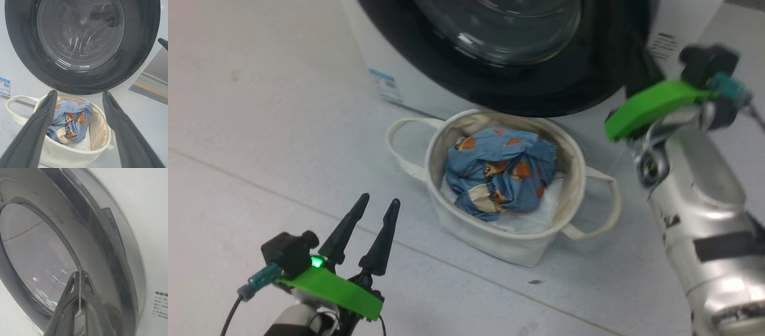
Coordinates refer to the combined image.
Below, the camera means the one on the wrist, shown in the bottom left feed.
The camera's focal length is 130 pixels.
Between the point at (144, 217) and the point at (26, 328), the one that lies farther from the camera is the point at (26, 328).
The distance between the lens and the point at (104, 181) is 5.8in.
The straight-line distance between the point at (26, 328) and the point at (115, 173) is 35.8in.
